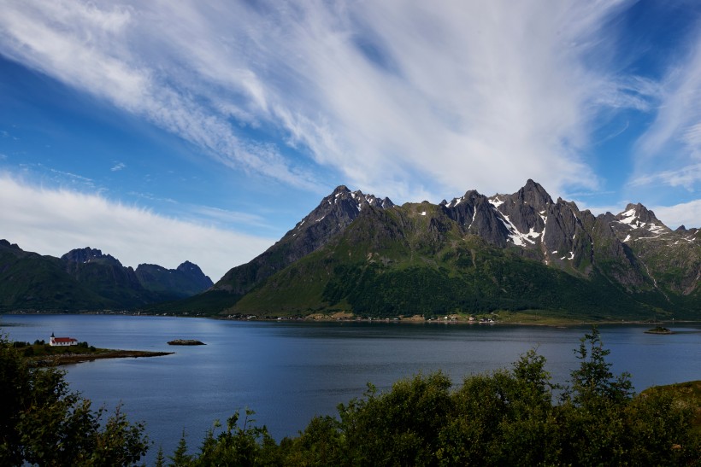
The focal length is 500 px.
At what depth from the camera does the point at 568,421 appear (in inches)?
2030

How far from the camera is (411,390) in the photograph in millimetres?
60469

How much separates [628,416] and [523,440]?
47.8 ft

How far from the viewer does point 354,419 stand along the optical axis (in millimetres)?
60250

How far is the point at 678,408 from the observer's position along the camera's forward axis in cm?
5597

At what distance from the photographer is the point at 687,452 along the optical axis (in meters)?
51.2

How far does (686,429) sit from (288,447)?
47361mm

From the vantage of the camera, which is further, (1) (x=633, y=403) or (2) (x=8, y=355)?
(1) (x=633, y=403)

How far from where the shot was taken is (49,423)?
34.7 metres

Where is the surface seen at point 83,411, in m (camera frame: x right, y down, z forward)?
(-20.57, 13.69, 38.41)

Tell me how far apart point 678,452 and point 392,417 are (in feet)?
96.9

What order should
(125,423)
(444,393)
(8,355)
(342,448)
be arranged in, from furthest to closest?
(444,393) > (342,448) > (8,355) > (125,423)

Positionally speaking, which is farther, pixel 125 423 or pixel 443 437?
pixel 443 437

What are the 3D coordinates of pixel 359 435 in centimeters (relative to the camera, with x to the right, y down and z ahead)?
(101, 2284, 5622)

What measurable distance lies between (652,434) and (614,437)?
404cm

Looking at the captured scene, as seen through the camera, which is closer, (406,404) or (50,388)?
(50,388)

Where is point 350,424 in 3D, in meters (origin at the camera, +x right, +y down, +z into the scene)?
(-0.05, 23.09, 60.16)

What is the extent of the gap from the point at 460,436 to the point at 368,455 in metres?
9.86

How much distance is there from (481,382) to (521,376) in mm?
5241

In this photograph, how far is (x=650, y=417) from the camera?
5312 cm

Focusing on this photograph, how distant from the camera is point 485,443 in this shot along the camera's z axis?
5275cm

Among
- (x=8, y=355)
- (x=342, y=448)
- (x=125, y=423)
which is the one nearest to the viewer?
(x=125, y=423)

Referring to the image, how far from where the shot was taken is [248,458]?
143ft
